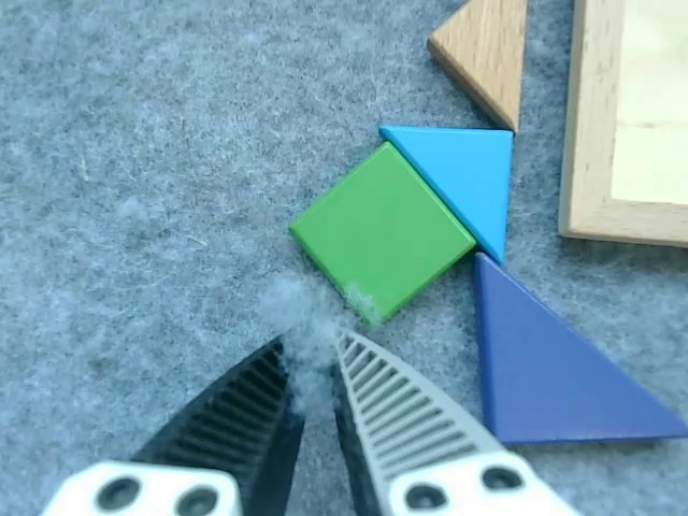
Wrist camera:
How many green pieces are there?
Just one
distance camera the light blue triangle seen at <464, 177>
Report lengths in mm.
121 mm
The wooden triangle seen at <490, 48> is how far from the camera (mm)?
121 mm
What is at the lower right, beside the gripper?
It is a dark blue triangular block.
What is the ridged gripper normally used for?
Gripping and picking things up
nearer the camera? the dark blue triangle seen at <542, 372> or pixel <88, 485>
pixel <88, 485>
